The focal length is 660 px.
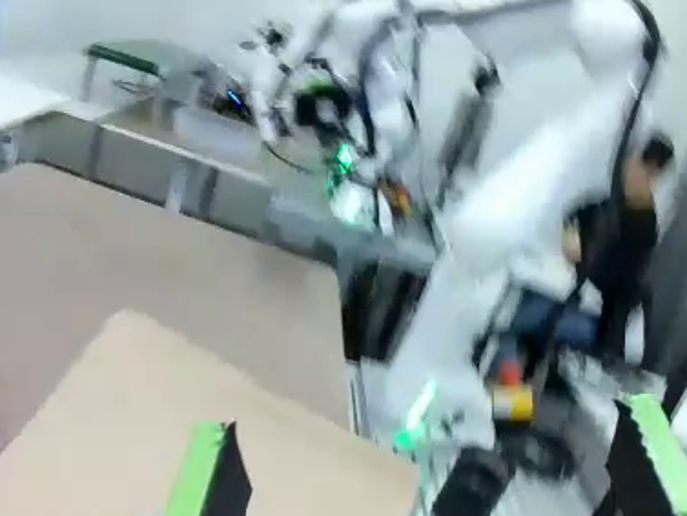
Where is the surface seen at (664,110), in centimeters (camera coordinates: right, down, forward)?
(172.2, -80.3, 322.1)

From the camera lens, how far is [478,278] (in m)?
0.962

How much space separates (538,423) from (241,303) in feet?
2.017

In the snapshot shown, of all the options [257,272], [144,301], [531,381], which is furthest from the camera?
[531,381]

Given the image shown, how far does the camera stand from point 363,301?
8.811ft

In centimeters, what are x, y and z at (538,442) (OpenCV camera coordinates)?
(34.2, 32.7, 110.5)

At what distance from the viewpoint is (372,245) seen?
1.944m

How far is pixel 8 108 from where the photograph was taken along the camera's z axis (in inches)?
56.59

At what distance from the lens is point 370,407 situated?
103.5cm

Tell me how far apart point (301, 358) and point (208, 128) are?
141.7 centimetres

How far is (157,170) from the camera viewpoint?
74.01 inches

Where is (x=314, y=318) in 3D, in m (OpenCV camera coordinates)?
(-0.042, 0.086, 0.948)

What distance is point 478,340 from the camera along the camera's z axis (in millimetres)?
1010

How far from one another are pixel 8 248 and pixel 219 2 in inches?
98.53

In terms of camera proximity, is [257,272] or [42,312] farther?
[257,272]

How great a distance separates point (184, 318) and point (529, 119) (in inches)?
98.70

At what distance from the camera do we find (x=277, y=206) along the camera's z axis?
6.328 ft

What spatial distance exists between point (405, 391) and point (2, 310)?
0.611m

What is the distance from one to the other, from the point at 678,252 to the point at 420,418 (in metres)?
2.995

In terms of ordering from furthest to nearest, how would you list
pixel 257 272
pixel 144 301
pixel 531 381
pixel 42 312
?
pixel 531 381 > pixel 257 272 > pixel 144 301 > pixel 42 312

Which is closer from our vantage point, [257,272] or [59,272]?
[59,272]

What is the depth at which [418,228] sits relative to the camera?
7.158 feet

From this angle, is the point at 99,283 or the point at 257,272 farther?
the point at 257,272
